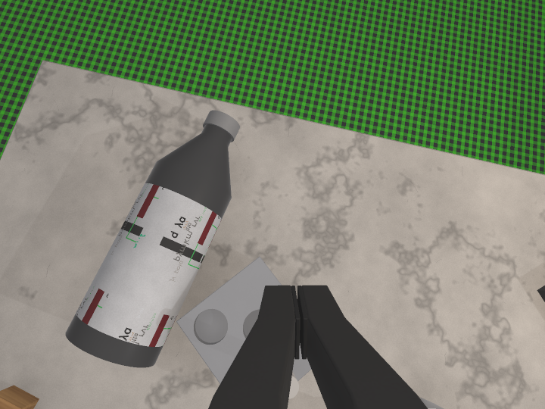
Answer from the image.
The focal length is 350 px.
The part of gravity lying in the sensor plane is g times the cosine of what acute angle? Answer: about 76 deg
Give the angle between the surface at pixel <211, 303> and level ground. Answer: about 0 deg
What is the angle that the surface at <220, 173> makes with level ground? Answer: about 54 deg
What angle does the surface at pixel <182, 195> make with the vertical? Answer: about 81 deg
